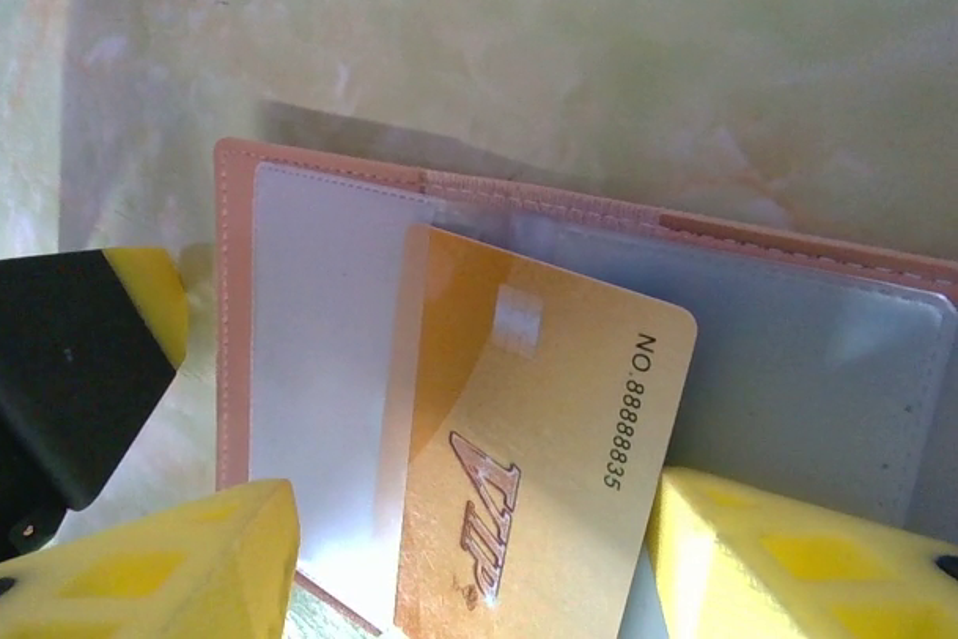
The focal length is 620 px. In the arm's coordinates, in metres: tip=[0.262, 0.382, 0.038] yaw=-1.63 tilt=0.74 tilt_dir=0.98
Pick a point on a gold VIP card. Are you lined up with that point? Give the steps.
Gold VIP card: pixel (546, 370)
Going straight down, the gripper lands at: (520, 470)
Gap right in the picture: about 0.006 m
Gap up in the picture: about 0.018 m
Picture right, in the arm's axes = (cos(yaw), sin(yaw)) = (cos(-1.63), sin(-1.63)) = (-0.059, -0.998)
Picture up, in the arm's axes = (-sin(yaw), cos(yaw)) = (0.998, -0.059)
Move = gap right * picture right + gap up * picture up = 0.006 * (-0.059, -0.998) + 0.018 * (0.998, -0.059) = (0.018, -0.007) m
Goal = tip + move = (0.262, 0.382) + (0.018, -0.007) = (0.280, 0.375) m
Length of the move = sqrt(0.018^2 + (-0.007)^2) = 0.019 m
Lined up (within 0.02 m)? 0.019 < 0.02, so yes
